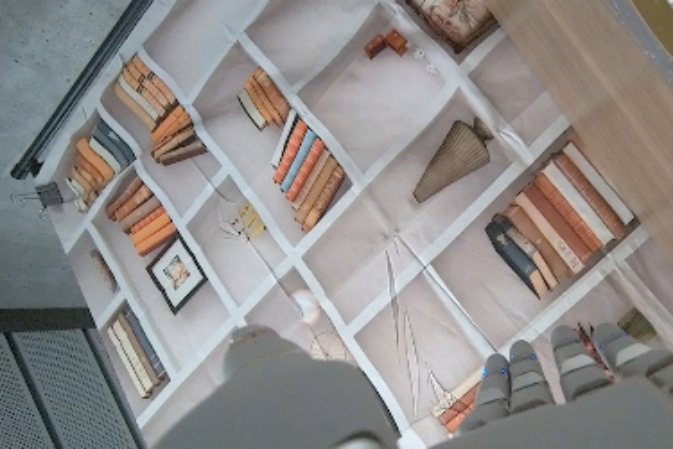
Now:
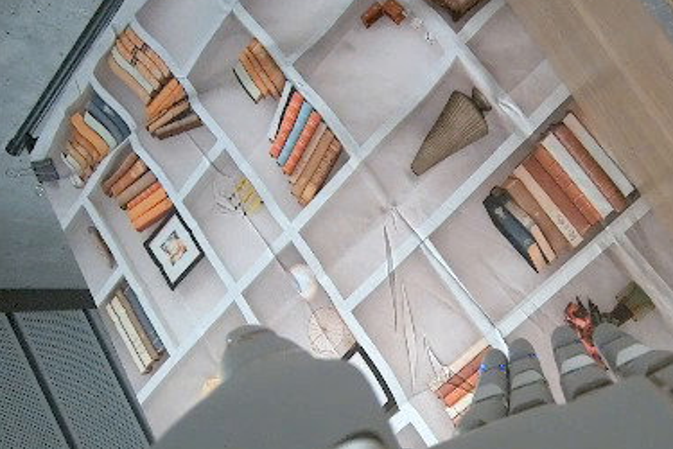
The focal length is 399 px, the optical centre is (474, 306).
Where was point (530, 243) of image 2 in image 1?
[532, 269]
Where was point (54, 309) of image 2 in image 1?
[53, 329]
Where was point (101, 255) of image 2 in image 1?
[103, 279]
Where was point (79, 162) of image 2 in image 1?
[84, 186]
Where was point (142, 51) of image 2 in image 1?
[149, 79]
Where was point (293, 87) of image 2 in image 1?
[297, 115]
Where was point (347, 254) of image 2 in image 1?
[350, 279]
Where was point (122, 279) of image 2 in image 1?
[124, 303]
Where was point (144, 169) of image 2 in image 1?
[148, 194]
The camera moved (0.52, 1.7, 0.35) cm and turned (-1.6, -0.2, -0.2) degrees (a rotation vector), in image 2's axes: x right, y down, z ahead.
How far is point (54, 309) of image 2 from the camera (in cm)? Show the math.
In image 1: (53, 329)
Lens distortion: small
With the camera's turn undone = (53, 329) rotated by (1.6, 0.2, 0.2) degrees = (56, 316)
Shift in y = 316 - 309 = 7 px, too small to triangulate
Depth: about 134.0 cm
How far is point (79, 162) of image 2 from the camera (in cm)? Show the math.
In image 1: (84, 186)
Lens distortion: small, but non-square pixels can throw off triangulation
Depth: about 76.9 cm
